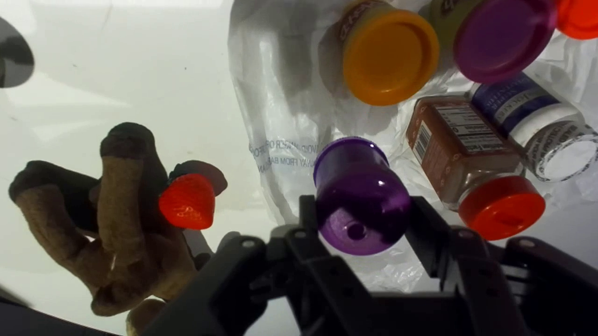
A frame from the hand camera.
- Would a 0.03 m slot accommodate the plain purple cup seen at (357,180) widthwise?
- nope
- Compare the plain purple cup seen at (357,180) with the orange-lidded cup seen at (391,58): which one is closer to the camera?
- the plain purple cup
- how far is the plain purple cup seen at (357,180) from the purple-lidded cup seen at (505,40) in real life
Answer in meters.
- 0.114 m
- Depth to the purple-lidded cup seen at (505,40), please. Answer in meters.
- 0.182 m
